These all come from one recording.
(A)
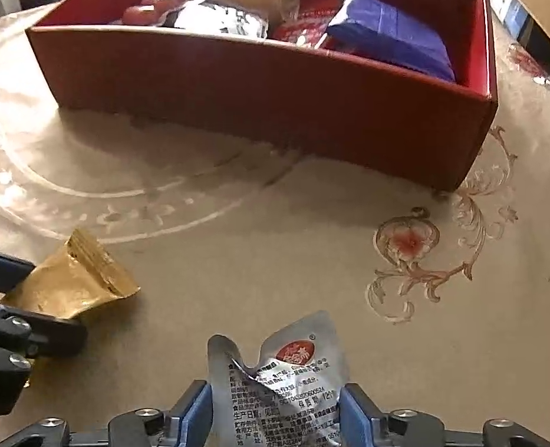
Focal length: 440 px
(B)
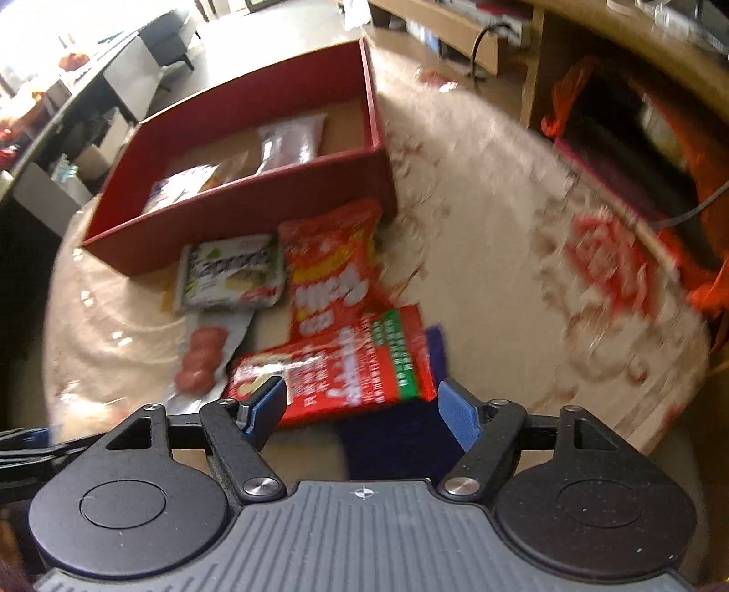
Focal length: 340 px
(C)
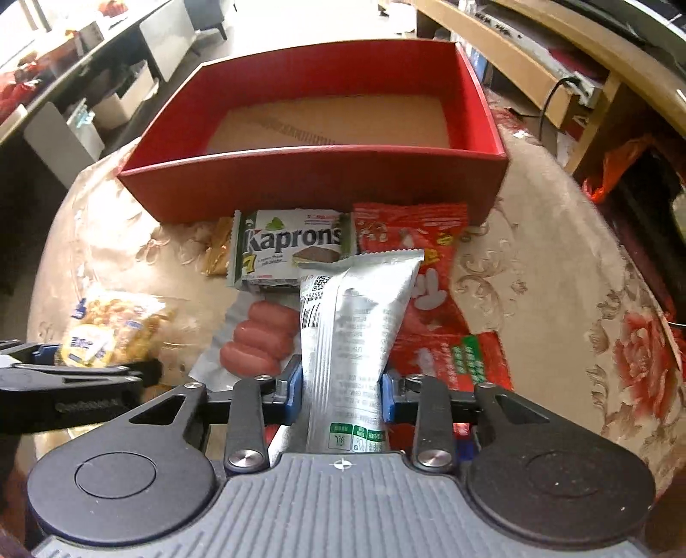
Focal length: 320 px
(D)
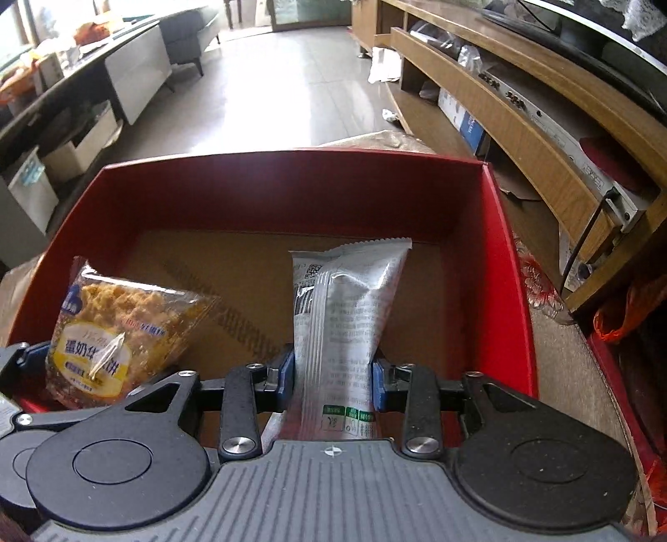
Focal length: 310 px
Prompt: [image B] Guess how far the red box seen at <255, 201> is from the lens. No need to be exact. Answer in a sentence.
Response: The distance from the camera to the red box seen at <255, 201> is 21 centimeters.

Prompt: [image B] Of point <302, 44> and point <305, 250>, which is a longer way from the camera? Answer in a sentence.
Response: Given point <302, 44> and point <305, 250>, the farther one from the lens is point <302, 44>.

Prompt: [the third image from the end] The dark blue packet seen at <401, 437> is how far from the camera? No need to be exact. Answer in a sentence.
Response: The distance between the lens and the dark blue packet seen at <401, 437> is 18 centimeters.

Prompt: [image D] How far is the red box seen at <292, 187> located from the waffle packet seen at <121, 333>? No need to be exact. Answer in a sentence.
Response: The estimated distance from the waffle packet seen at <121, 333> to the red box seen at <292, 187> is 13 centimeters.

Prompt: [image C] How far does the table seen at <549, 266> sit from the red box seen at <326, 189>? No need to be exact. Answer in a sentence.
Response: From the red box seen at <326, 189> to the table seen at <549, 266> it is 17 centimeters.

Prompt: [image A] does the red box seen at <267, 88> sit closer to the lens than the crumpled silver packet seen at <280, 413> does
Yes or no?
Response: no

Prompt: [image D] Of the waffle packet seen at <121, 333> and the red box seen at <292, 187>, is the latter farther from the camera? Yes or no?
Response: yes

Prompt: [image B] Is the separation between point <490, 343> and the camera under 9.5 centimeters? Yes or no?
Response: no

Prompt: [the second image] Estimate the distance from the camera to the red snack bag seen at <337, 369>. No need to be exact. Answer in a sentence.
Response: The distance between the lens and the red snack bag seen at <337, 369> is 18 centimeters.

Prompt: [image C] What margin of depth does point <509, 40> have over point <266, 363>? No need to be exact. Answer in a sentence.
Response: From the camera, point <509, 40> is more distant than point <266, 363> by 13 centimeters.

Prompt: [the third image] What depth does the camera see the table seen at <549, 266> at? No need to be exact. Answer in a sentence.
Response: The image puts the table seen at <549, 266> at a depth of 20 centimeters.

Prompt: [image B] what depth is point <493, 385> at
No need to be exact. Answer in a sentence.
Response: Measured from the camera, point <493, 385> is 19 centimeters away.

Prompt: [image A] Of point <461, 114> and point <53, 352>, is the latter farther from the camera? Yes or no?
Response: no

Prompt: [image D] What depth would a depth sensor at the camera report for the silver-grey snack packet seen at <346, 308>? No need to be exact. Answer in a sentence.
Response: The distance between the lens and the silver-grey snack packet seen at <346, 308> is 13 centimeters.

